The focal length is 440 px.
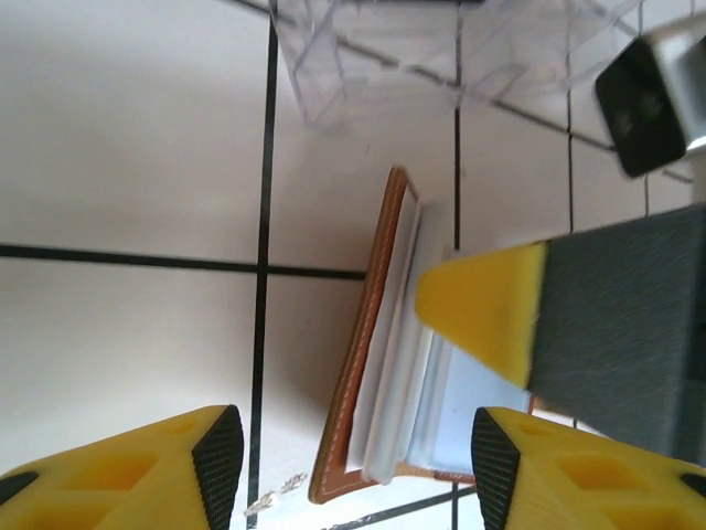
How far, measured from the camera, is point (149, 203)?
0.463 feet

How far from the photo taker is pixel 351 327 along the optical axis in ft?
0.589

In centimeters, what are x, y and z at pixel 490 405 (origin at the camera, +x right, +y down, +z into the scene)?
(6.6, 6.5, 20.4)

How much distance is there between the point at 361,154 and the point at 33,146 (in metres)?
0.116

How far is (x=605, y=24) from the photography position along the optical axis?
30.7 centimetres

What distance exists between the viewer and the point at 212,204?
15.2 cm

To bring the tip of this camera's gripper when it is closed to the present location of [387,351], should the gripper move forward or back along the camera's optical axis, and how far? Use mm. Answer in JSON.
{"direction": "forward", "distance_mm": 40}

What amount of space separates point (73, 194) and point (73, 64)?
0.040m

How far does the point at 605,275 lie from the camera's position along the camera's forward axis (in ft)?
0.328

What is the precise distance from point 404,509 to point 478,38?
23.5 centimetres

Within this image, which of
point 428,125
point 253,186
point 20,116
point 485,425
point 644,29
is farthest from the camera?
point 644,29

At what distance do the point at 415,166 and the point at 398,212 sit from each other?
0.075 meters

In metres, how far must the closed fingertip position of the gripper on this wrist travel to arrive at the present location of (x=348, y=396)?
0.033

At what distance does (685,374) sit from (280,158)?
0.140 m

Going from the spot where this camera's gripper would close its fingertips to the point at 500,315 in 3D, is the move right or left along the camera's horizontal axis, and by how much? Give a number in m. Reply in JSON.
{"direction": "right", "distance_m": 0.036}

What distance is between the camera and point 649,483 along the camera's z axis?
0.061 meters

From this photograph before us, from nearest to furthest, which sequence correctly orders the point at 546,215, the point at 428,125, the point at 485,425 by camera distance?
the point at 485,425 < the point at 428,125 < the point at 546,215

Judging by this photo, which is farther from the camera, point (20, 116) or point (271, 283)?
point (271, 283)

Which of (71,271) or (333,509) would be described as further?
(333,509)

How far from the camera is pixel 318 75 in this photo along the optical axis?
177 mm

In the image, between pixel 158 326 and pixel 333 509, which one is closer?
pixel 158 326

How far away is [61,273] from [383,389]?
3.99 inches

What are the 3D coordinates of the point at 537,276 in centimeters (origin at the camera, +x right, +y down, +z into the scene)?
(4.5, 0.2, 10.5)

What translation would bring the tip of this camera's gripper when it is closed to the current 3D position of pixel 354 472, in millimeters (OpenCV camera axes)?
(0, 27, 36)

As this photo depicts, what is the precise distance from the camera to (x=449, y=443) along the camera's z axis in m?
0.187

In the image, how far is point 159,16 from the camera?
146 mm

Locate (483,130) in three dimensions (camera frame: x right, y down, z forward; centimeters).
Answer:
(7.1, -7.3, 23.1)
